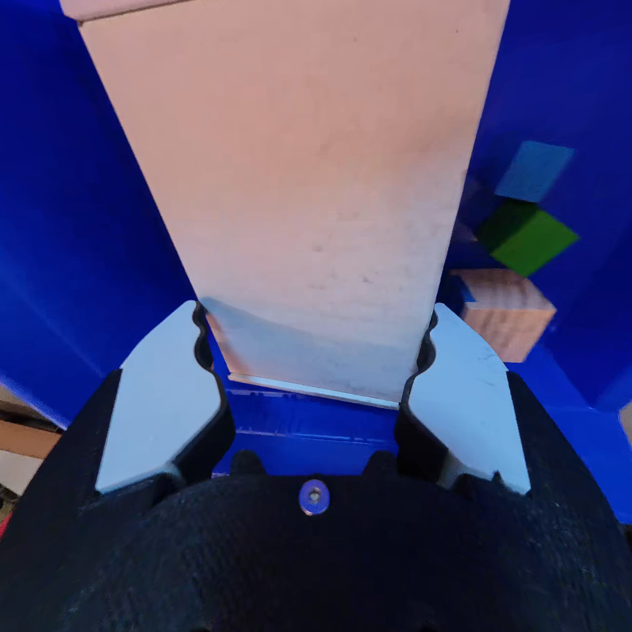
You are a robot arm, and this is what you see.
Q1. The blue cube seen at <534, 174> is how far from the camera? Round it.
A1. Approx. 0.11 m

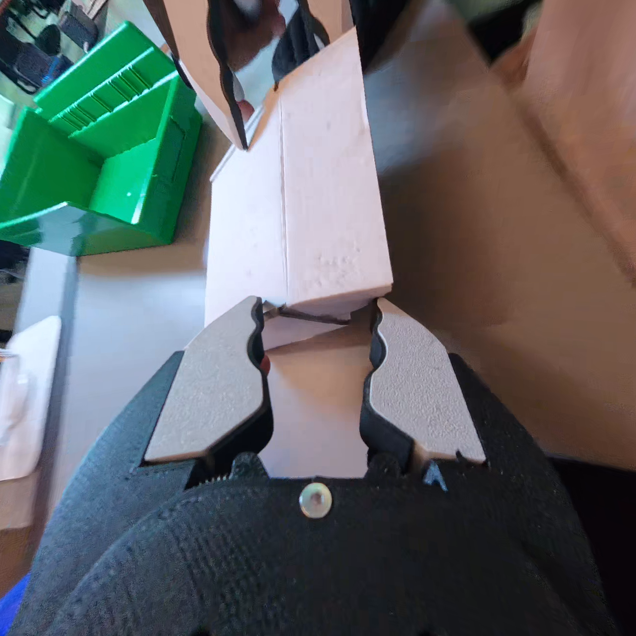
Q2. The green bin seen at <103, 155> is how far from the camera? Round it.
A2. Approx. 0.47 m

